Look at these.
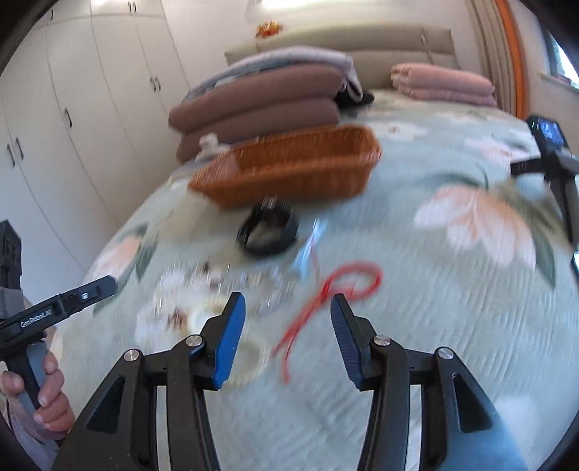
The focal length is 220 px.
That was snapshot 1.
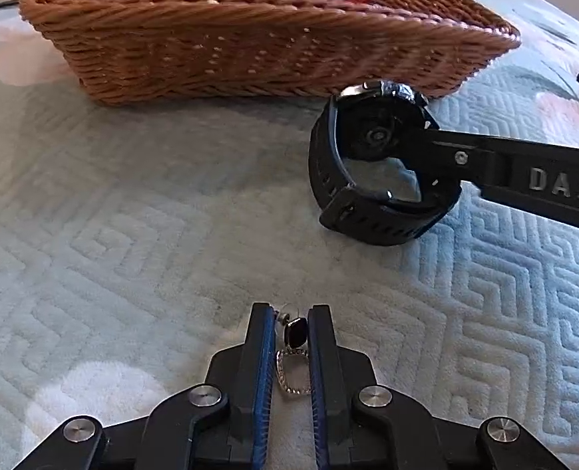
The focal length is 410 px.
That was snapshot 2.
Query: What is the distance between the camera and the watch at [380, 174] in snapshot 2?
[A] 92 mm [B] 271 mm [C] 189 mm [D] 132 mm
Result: [C]
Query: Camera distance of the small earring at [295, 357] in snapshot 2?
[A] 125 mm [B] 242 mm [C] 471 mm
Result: [A]
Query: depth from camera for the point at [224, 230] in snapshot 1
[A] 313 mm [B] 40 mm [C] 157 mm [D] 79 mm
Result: [A]
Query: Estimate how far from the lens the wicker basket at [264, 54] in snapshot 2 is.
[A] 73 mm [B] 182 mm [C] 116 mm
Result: [B]
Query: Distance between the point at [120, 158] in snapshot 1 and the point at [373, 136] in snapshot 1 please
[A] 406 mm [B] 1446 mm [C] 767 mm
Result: [B]
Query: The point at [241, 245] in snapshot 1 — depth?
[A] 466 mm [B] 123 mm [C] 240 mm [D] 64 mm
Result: [C]
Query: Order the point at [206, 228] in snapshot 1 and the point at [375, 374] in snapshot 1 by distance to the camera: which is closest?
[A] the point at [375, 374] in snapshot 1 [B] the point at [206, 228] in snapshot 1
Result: [A]
